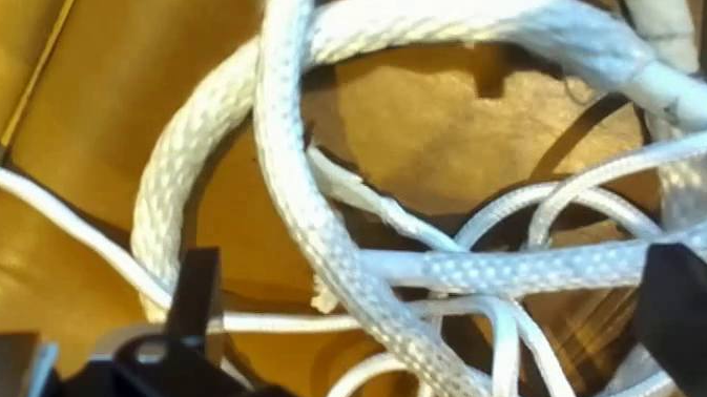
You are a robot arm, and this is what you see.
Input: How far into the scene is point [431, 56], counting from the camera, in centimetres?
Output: Somewhere near 25.0 centimeters.
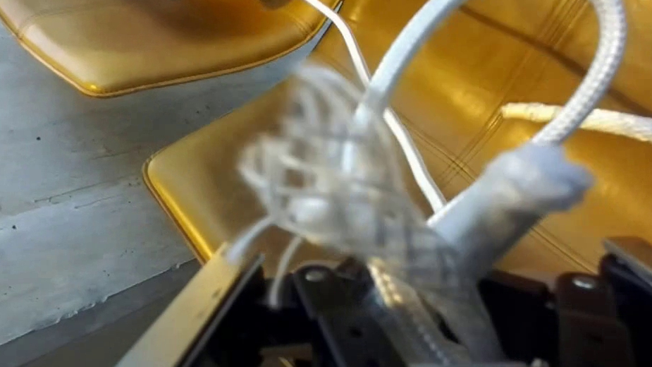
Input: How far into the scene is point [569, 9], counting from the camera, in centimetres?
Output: Somewhere near 46.2 centimeters.
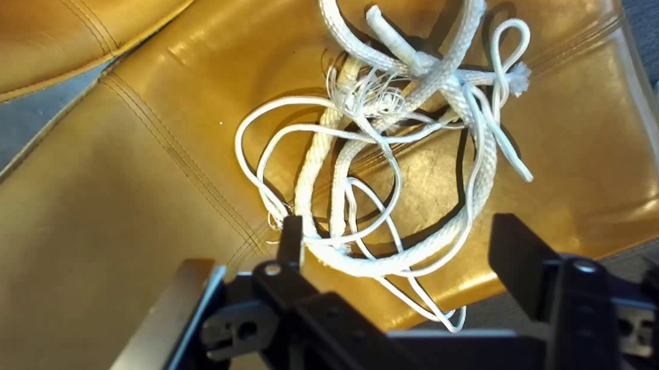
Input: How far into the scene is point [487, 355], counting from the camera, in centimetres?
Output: Somewhere near 8.8 centimeters.
